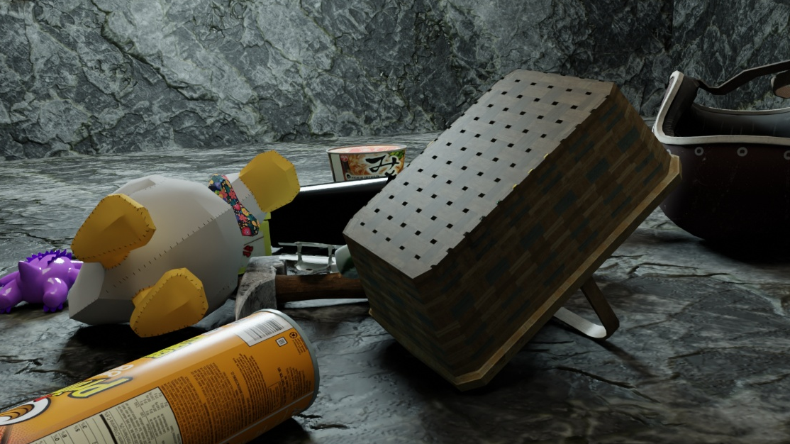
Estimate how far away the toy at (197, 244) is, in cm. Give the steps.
Edge pixels: (72, 243), (296, 196)
True span parallel to the image plane ~ 22.1 cm
Apparent span = sqrt((296 - 72)**2 + (243 - 196)**2) = 229 px
Focal length ~ 650 px
Distance from the camera = focal length * true span / apparent span = 650 * 22.1 / 229 = 62.7 cm
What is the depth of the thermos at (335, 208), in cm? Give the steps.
Edge pixels: (272, 245), (388, 181)
True span parallel to the image plane ~ 17.8 cm
Apparent span = sqrt((388 - 272)**2 + (245 - 181)**2) = 132 px
Distance from the camera = focal length * true span / apparent span = 650 * 17.8 / 132 = 87.7 cm
